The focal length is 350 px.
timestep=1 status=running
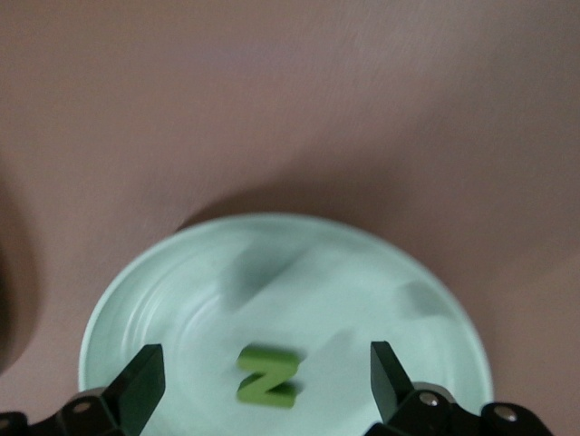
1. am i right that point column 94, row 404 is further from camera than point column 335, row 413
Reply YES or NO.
NO
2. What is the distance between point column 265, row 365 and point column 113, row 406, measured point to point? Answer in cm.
14 cm
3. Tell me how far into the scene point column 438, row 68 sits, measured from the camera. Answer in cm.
20 cm
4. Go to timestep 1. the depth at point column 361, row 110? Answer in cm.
21 cm
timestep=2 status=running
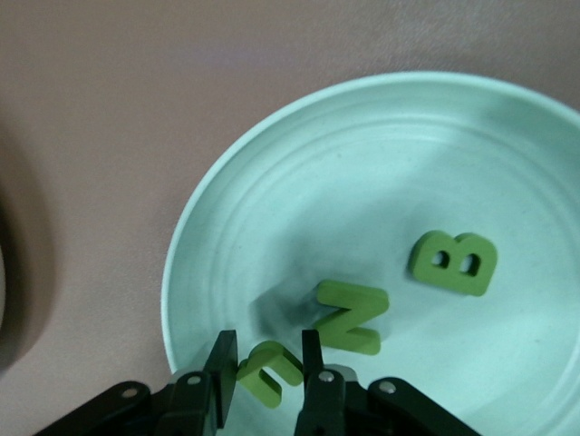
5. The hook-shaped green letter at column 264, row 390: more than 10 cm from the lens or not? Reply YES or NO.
YES
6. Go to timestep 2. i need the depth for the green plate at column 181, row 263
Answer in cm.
16 cm
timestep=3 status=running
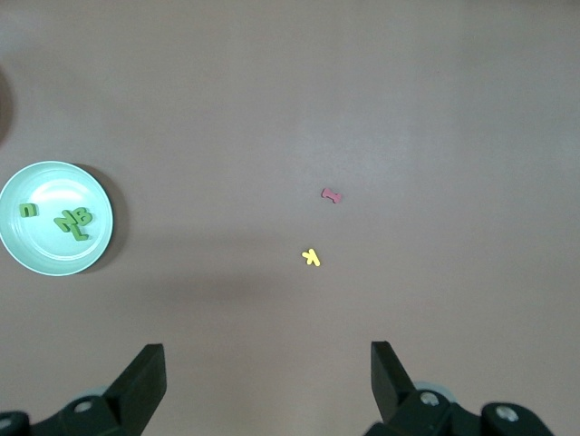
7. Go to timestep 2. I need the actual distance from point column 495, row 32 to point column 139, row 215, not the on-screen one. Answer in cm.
19 cm
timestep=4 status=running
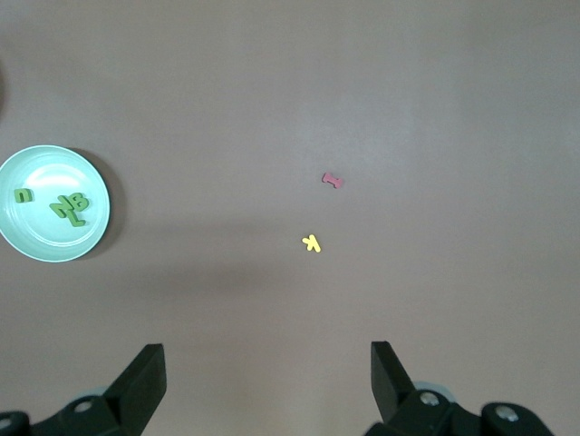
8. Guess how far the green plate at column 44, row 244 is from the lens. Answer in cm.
58 cm
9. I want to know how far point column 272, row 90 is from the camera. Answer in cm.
55 cm
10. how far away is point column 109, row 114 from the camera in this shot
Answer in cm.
56 cm
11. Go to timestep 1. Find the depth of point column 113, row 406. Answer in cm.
11 cm
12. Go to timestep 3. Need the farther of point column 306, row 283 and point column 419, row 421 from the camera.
point column 306, row 283
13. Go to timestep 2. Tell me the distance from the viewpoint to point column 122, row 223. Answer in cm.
18 cm
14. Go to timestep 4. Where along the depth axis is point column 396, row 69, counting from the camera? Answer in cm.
55 cm
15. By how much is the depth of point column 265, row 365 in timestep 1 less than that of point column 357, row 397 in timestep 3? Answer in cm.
39 cm
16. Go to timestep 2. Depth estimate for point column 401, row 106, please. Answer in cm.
15 cm
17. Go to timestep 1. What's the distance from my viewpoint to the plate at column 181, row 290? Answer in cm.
23 cm
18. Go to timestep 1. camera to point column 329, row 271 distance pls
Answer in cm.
22 cm
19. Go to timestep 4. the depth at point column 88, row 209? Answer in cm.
57 cm
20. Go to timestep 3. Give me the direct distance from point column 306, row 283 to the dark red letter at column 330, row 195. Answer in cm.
16 cm
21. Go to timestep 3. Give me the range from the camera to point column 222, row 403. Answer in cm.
63 cm
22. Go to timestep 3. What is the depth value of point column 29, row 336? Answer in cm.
61 cm
